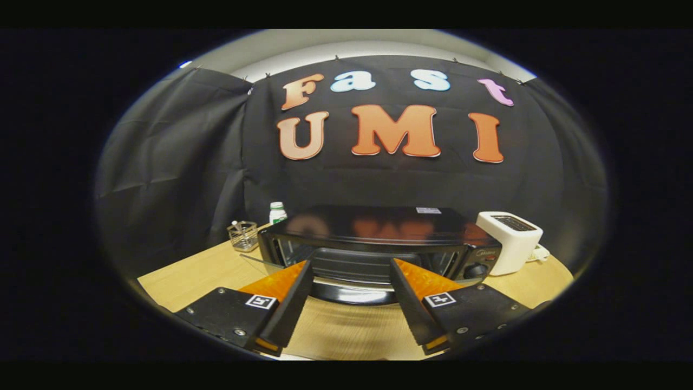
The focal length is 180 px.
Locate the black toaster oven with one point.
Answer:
[379,225]

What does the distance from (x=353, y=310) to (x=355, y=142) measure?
697 mm

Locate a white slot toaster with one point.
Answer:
(509, 241)

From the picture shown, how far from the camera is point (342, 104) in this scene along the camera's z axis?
708 mm

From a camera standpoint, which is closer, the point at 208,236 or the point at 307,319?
the point at 307,319

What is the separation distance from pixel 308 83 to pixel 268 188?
0.708 meters

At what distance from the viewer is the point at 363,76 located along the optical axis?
650 millimetres

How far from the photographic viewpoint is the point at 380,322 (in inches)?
9.63

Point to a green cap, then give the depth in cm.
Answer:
(277, 212), 48.7 cm

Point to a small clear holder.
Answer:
(242, 235)

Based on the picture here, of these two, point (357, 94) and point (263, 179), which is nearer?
point (357, 94)

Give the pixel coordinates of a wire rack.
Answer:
(352, 270)

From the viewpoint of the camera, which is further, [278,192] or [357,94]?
[278,192]

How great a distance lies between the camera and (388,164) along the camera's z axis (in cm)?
70.9

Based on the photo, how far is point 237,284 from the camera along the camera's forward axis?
35.2 centimetres

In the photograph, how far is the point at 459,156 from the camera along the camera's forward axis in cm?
61.6

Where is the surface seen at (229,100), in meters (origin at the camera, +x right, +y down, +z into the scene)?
(-0.743, -0.708, 0.693)

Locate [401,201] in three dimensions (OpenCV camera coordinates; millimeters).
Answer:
(211, -5, 723)

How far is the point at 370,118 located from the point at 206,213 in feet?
3.319

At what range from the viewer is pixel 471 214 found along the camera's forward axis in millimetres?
643

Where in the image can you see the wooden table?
(189, 276)

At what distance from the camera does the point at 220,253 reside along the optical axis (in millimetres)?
520

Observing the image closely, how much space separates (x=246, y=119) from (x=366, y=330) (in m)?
1.226
